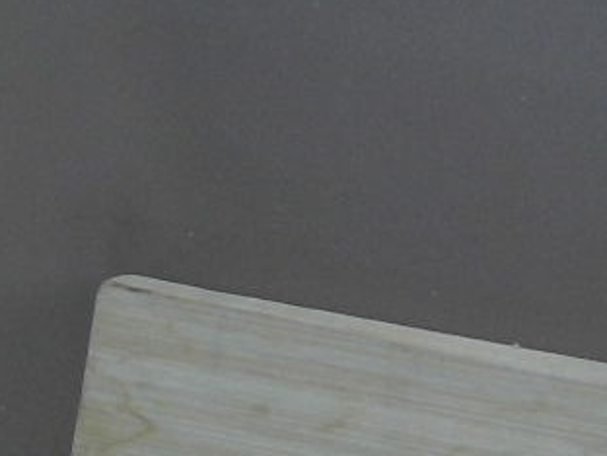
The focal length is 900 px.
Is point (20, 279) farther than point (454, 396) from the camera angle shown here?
Yes

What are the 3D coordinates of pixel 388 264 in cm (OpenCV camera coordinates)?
(2.2, 0.9, 23.5)

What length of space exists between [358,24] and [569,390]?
0.354ft

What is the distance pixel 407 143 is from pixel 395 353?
0.183ft

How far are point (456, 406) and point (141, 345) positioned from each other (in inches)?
3.12

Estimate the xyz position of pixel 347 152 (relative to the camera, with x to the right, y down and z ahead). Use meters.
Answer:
(0.012, -0.020, 0.238)

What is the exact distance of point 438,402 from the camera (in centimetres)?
21.5

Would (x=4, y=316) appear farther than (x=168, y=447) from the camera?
Yes

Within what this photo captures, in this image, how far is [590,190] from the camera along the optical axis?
22.7cm

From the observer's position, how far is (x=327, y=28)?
0.783 feet

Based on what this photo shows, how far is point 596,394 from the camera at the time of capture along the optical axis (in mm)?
210

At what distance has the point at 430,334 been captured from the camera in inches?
8.71

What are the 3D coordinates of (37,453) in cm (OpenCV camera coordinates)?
(-7.2, 6.1, 25.1)

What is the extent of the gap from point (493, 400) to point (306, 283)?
58mm

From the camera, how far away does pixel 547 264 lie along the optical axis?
22.9cm

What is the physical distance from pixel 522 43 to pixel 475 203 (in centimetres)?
4.3

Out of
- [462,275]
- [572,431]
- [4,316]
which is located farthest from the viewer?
[4,316]

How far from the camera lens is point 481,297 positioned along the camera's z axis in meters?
0.231

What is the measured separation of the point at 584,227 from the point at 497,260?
0.024 metres

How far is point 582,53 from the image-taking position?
0.748ft

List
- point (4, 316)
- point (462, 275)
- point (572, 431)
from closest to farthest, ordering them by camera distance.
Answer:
point (572, 431) < point (462, 275) < point (4, 316)

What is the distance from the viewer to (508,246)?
231mm
